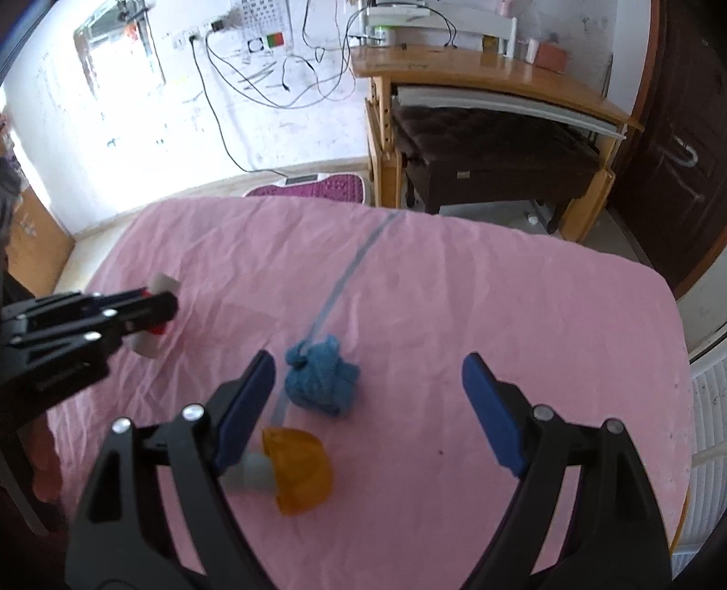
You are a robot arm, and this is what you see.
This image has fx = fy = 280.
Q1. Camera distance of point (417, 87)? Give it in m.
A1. 0.619

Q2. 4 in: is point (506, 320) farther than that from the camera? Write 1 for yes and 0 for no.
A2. 1

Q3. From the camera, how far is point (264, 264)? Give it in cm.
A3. 17.3

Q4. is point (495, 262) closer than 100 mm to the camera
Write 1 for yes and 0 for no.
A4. 0

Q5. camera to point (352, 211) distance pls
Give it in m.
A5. 0.194

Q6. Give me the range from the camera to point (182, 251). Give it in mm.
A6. 184

